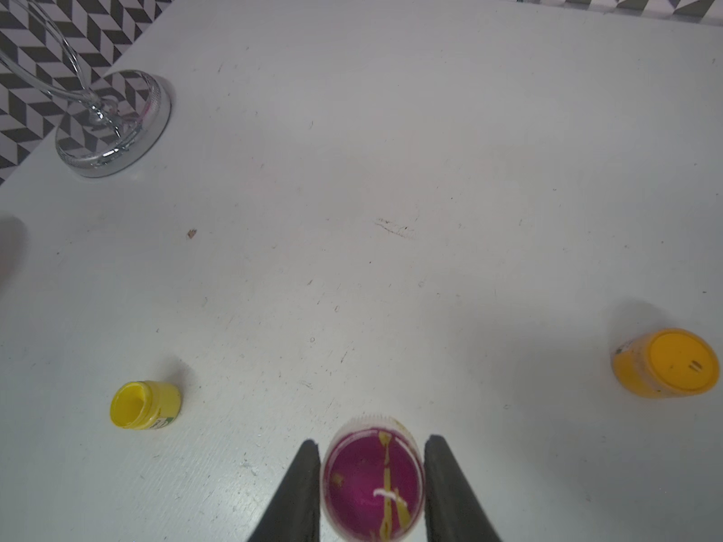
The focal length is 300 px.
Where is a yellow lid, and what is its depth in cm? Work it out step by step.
Location: (683, 360)
Edge pixels: (670, 387), (697, 336)
Size in the image = √((697 - 670)² + (387 - 336)²) = 58 px
Physical size ≈ 3.1 cm
Depth = focal length · physical size / size in the image = 300 · 3.1 / 58 = 16.0 cm
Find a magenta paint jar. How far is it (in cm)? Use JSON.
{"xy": [373, 477], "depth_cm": 9.5}
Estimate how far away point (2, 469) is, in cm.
25.1
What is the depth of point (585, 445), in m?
0.19
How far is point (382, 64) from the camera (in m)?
0.35
